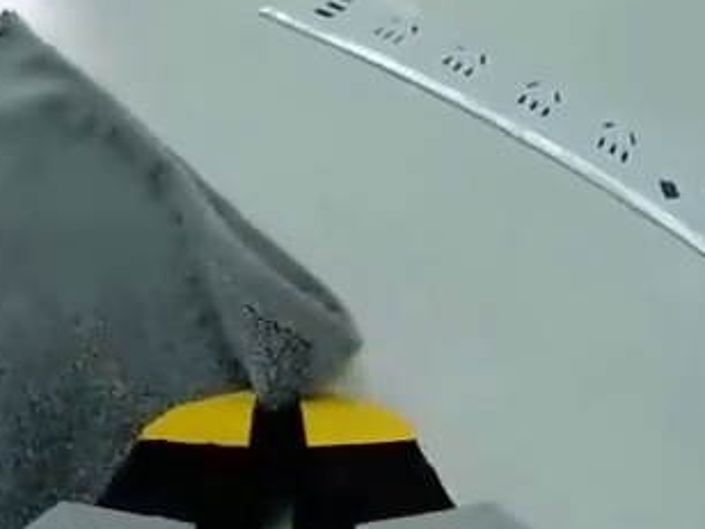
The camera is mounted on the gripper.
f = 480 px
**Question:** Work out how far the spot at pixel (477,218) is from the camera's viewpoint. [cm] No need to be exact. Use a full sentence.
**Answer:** The range from the camera to the spot at pixel (477,218) is 17 centimetres.

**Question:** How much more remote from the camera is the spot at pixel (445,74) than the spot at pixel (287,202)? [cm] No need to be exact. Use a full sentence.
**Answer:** From the viewpoint, the spot at pixel (445,74) is farther than the spot at pixel (287,202) by approximately 4 centimetres.

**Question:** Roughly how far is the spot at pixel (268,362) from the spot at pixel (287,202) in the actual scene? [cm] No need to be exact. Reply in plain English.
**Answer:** Straight-line distance, the spot at pixel (268,362) to the spot at pixel (287,202): 7 centimetres.

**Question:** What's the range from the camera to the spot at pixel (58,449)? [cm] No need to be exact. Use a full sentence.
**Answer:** The distance between the lens and the spot at pixel (58,449) is 11 centimetres.

